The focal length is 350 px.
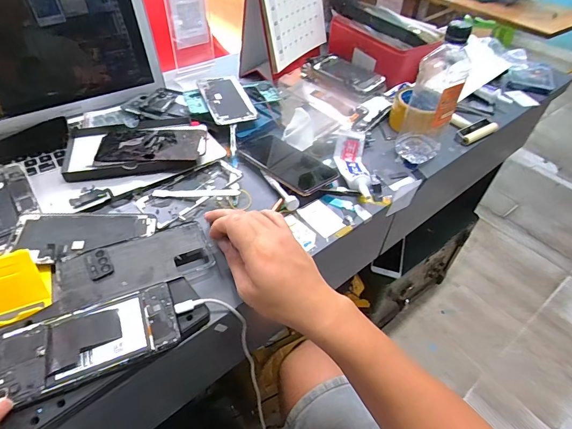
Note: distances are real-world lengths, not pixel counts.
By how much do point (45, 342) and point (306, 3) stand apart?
736 millimetres

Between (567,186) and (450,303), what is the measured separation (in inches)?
41.39

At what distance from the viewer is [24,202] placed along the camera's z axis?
1.449 ft

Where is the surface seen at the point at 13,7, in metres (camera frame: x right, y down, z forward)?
(-0.820, -0.623, 1.053)

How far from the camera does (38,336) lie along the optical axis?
12.46 inches

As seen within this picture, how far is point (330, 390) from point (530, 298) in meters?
1.109

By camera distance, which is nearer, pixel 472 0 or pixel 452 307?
pixel 452 307

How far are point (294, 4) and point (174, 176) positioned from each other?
443mm

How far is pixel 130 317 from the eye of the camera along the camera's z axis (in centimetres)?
33.5

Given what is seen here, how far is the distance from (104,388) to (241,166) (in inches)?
13.10

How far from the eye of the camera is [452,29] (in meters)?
0.459

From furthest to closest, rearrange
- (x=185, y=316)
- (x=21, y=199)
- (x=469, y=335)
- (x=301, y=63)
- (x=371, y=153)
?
(x=469, y=335)
(x=301, y=63)
(x=371, y=153)
(x=21, y=199)
(x=185, y=316)

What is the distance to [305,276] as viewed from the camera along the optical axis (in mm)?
351

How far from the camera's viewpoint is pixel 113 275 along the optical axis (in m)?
0.374

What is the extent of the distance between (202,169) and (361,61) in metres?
0.447

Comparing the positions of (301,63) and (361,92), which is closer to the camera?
(361,92)

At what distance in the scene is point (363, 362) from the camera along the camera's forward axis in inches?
13.56

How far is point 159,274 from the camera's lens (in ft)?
1.240

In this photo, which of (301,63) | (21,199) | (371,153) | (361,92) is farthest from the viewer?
(301,63)

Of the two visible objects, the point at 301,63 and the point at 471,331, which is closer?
the point at 301,63

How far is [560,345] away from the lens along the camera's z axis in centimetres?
112.1

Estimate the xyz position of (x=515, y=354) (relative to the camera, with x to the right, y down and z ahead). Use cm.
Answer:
(71.6, 43.7, 109.1)

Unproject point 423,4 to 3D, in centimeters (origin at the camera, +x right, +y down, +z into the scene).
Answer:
(57.8, -88.3, 147.0)
